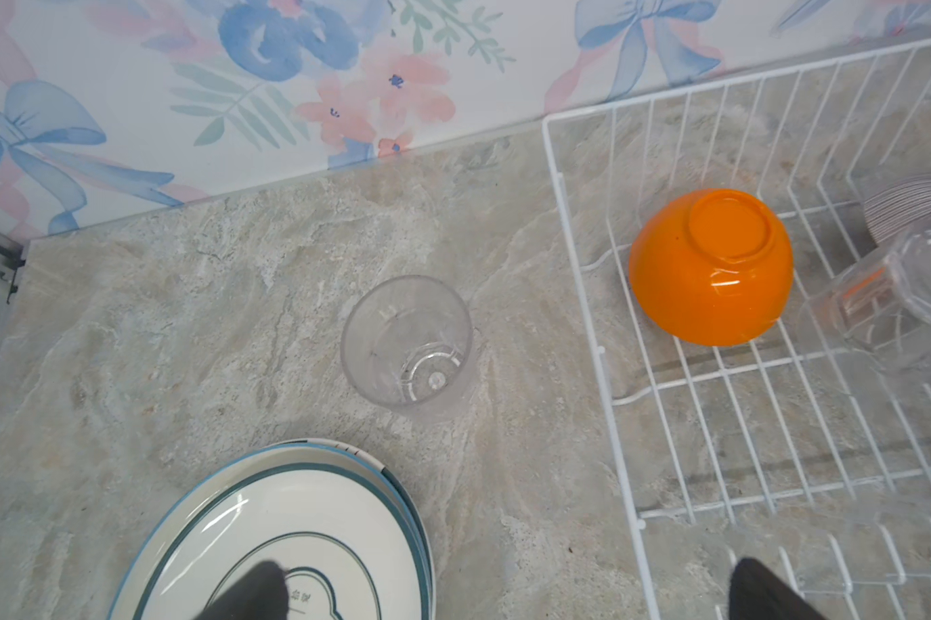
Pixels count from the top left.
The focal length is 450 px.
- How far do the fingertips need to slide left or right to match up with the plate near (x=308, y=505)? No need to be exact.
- Left by 13 centimetres.
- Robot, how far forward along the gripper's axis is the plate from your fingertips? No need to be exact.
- Roughly 16 centimetres.
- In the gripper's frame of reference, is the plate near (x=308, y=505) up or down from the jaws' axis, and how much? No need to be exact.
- Down by 15 centimetres.
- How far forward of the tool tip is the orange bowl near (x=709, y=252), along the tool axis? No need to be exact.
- Roughly 22 centimetres.
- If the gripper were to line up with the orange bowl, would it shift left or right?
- Right.
